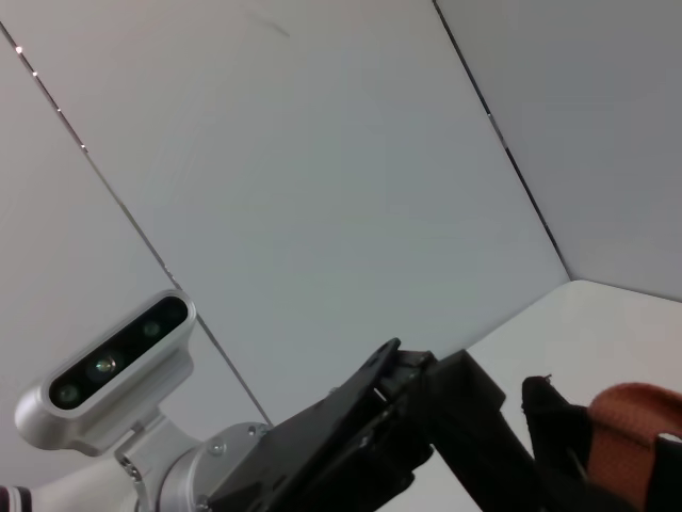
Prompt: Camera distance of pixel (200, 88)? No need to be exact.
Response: 0.71 m.

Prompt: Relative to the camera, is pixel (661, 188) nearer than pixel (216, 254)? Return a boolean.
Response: True

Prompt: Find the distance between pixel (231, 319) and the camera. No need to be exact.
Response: 0.75 m.

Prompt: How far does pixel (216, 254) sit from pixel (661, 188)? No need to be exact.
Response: 0.46 m.

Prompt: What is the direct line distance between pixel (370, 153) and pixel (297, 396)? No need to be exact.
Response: 0.31 m.

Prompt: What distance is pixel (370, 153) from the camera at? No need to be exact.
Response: 0.77 m.

